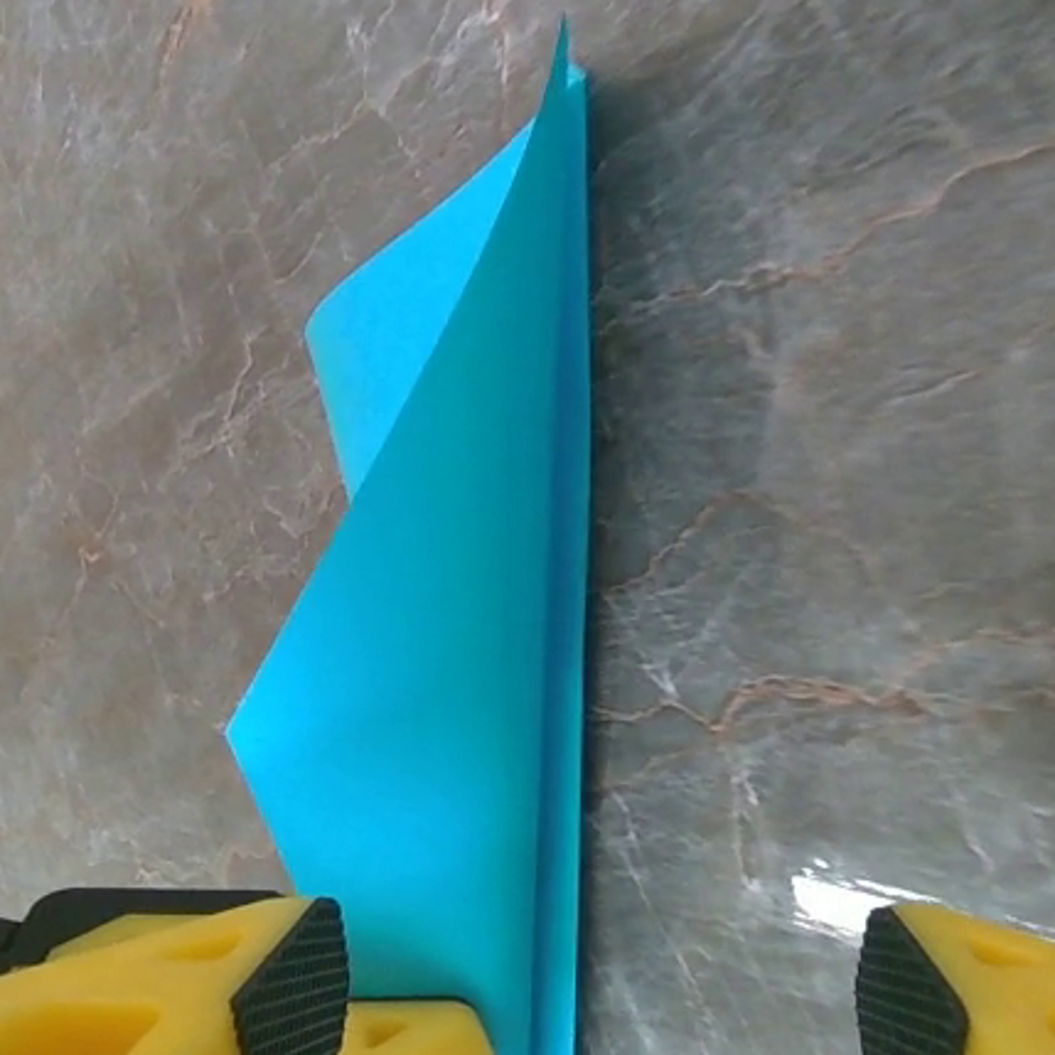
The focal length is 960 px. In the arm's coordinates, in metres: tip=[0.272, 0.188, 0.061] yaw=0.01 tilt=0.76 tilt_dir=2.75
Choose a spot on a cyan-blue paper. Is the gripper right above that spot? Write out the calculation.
Cyan-blue paper: pixel (406, 726)
Where the gripper would land: (831, 799)
Gap right in the image ≈ -0.040 m
Gap up in the image ≈ 0.011 m
Image right, in the arm's axes = (cos(yaw), sin(yaw)) = (cos(0.01), sin(0.01)) = (1.000, 0.010)
Image up, in the arm's axes = (-sin(yaw), cos(yaw)) = (-0.010, 1.000)
Move = gap right × image right + gap up × image up = -0.040 × (1.000, 0.010) + 0.011 × (-0.010, 1.000) = (-0.040, 0.011) m
Target = tip + move = (0.272, 0.188) + (-0.040, 0.011) = (0.232, 0.199) m
Distance to move = √((-0.040)² + 0.011²) = 0.041 m
Lined up (within 0.02 m)? 0.041 ≥ 0.02, so no
